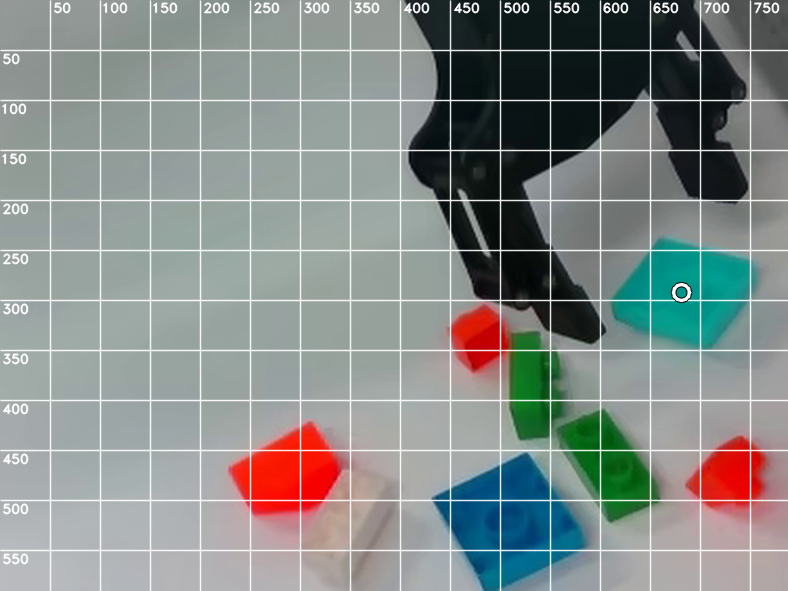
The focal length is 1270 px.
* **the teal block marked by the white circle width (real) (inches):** 1.4
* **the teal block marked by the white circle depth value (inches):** 15.8
